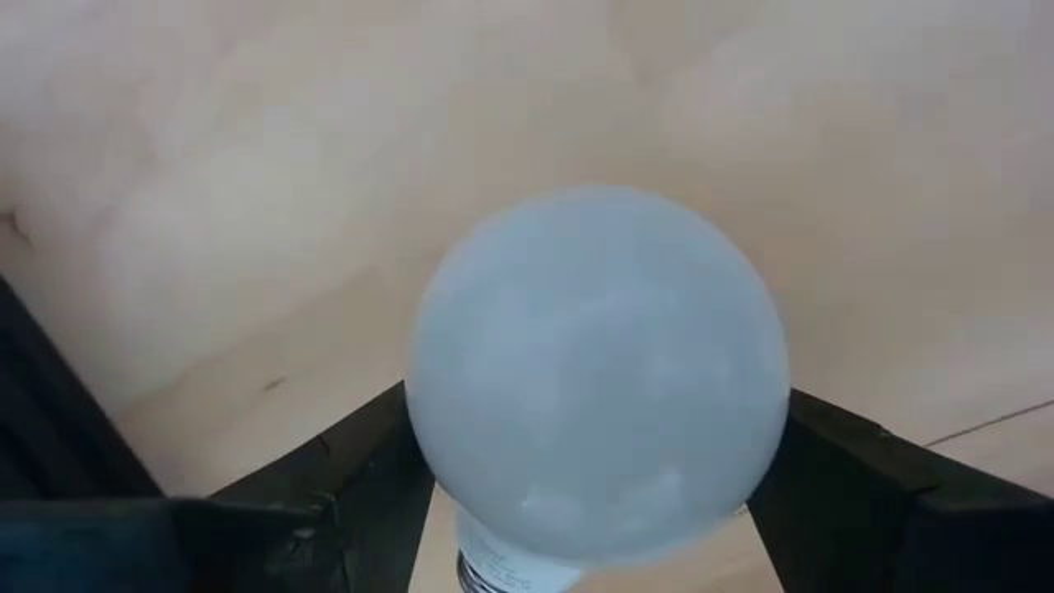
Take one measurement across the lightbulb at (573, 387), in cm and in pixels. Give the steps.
Real span: about 5.6 cm
Opposite edges: (415, 435), (781, 325)
Span in pixels = sqrt((781 - 415)^2 + (435 - 325)^2) = 382 px
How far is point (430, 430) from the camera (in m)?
0.08
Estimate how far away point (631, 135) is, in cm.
9.6
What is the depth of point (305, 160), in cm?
10.3
